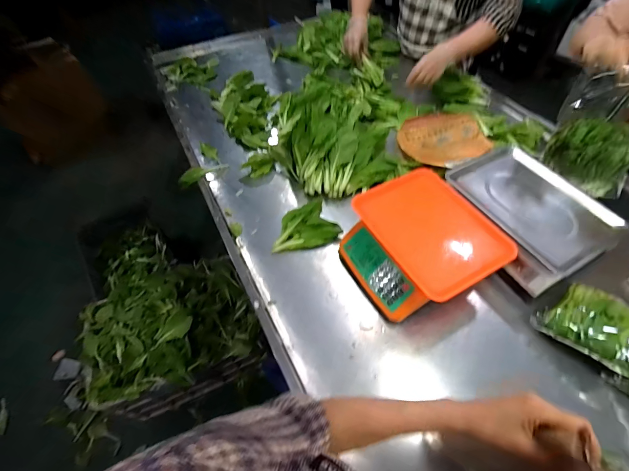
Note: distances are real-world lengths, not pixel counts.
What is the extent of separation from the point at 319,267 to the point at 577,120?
70.1cm

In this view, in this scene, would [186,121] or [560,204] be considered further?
[186,121]

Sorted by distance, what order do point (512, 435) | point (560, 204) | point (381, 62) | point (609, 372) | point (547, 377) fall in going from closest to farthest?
1. point (512, 435)
2. point (609, 372)
3. point (547, 377)
4. point (560, 204)
5. point (381, 62)

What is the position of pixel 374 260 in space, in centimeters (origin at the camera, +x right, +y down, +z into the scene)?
(13.3, 5.7, 70.6)

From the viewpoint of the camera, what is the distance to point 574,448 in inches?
10.62

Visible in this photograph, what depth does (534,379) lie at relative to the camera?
64.9 cm

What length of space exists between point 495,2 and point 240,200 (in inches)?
38.62

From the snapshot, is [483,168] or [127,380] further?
[127,380]

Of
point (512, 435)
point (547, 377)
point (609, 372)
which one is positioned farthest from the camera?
point (547, 377)

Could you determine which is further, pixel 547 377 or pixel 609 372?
pixel 547 377

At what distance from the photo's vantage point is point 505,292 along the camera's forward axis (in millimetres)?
724

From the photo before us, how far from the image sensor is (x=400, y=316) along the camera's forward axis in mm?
656

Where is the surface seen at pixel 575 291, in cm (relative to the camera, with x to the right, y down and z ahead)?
(55.9, 12.1, 66.3)

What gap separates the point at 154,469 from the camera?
18.5cm

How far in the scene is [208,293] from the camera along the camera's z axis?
126.8cm

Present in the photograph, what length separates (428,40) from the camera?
4.069ft

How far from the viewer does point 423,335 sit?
25.83 inches

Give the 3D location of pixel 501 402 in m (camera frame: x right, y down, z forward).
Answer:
(0.204, 0.183, 0.337)

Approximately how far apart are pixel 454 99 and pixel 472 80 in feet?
0.437

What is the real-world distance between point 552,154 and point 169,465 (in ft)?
3.307

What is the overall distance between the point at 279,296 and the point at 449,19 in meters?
1.143

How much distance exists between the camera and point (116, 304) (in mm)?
1287

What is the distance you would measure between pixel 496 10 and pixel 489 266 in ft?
2.847
